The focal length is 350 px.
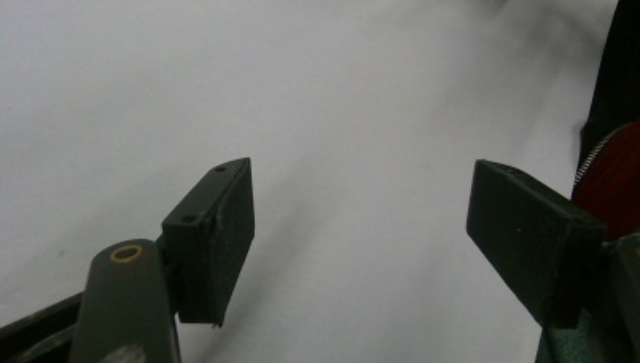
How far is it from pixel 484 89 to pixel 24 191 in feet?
0.873

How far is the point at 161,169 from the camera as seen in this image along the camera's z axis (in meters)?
0.150

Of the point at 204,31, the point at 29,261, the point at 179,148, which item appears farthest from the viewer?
the point at 204,31

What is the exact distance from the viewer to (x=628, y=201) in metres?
0.214

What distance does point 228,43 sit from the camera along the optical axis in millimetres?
193

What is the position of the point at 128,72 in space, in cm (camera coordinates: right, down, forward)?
(-9.2, -5.3, 16.6)

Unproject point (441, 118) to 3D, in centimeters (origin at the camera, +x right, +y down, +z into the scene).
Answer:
(7.8, -4.0, 21.8)

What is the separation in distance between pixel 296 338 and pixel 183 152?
94 mm

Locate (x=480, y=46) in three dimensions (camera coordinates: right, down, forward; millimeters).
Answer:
(127, -107, 269)

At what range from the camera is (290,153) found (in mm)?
173

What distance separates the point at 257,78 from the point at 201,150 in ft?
0.178

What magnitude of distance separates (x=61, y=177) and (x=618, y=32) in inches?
19.52

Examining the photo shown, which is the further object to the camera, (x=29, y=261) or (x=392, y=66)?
(x=392, y=66)

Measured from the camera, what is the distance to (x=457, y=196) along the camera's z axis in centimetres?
19.4

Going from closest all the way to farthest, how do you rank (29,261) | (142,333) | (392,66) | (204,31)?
1. (142,333)
2. (29,261)
3. (204,31)
4. (392,66)

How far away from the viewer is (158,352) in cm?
4.8

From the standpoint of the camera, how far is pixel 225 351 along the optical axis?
0.127 m

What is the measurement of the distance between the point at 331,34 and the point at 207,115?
0.104 m

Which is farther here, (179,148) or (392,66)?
(392,66)

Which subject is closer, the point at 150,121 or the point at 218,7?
the point at 150,121

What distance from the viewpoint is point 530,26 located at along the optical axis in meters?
0.308

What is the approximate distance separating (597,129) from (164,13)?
30.4 cm

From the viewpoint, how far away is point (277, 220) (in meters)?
0.156
